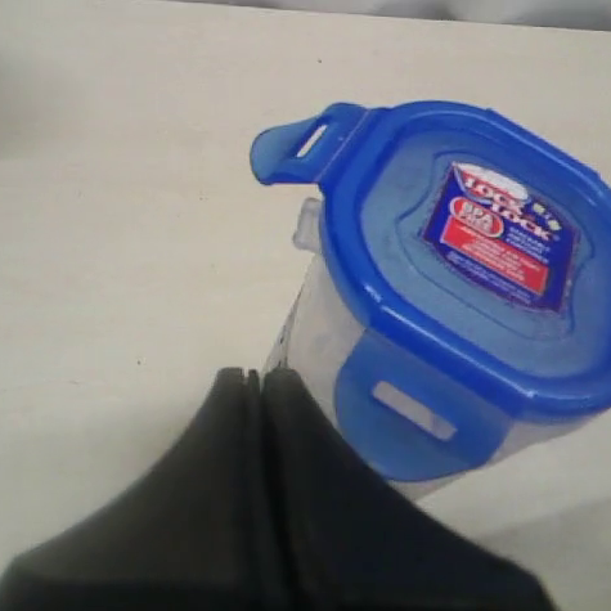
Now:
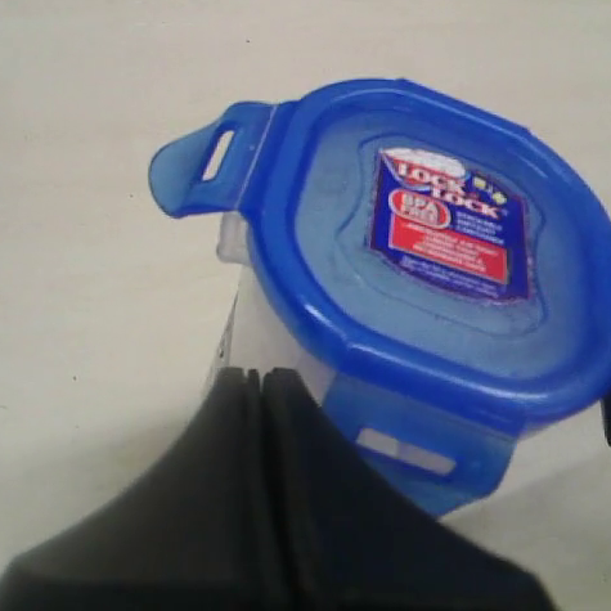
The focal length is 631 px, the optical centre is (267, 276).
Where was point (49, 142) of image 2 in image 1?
[131, 142]
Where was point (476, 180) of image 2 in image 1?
[536, 206]
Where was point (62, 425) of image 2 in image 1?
[124, 401]
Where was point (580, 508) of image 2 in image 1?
out of view
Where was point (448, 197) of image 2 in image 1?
[505, 213]
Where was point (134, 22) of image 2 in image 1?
[216, 37]
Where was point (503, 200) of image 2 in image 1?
[557, 227]
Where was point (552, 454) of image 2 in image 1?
[589, 484]
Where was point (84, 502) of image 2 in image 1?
[138, 473]
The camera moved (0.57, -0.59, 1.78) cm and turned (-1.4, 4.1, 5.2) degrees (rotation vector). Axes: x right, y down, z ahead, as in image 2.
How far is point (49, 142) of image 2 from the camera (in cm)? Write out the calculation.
Same point in image 1: (131, 142)
Lens distortion: small
Without the rotation = (131, 142) rotated by (1.4, -4.1, -5.2) degrees = (69, 138)
Parallax in x = 69 - 49 = 20 px
Pixels from centre = 69 - 267 = -198 px
Depth = (focal length * move right - pixels from centre * move ahead) / parallax = (631 * 0.57 - (-198) * 1.78) / 20 = (359.67 - (-352.44)) / 20 = 712.11 / 20 = 35.6 cm
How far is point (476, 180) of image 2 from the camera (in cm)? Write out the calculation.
Same point in image 1: (536, 206)
Lens distortion: small
Without the rotation = (536, 206) rotated by (1.4, -4.1, -5.2) degrees = (477, 171)
Parallax in y = 171 - 180 = -9 px, too small to triangulate
Depth by eye ≈ 15.2 cm
